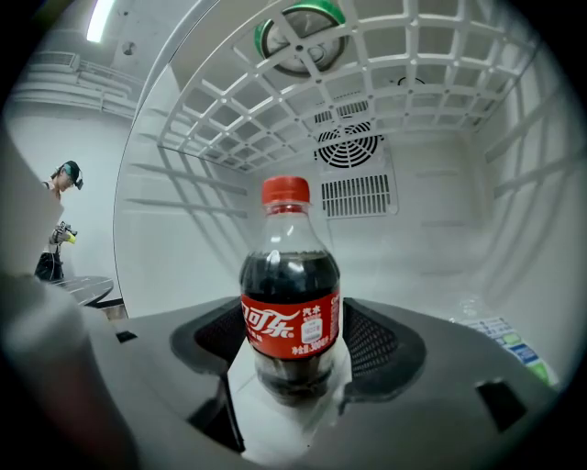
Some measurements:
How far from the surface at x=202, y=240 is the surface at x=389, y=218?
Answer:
Roughly 23.8 cm
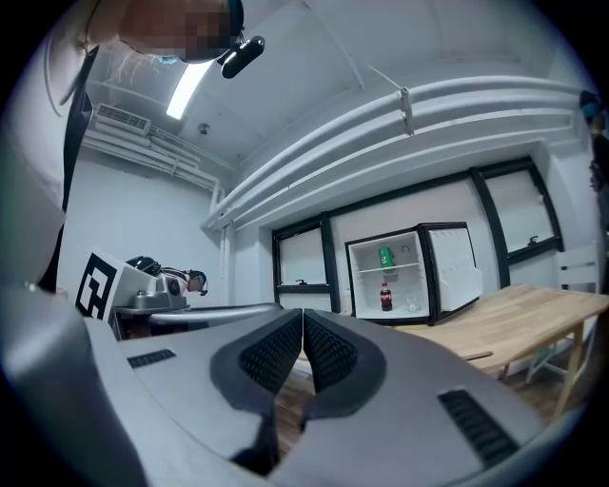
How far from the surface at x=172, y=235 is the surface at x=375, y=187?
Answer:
Roughly 278.9 cm
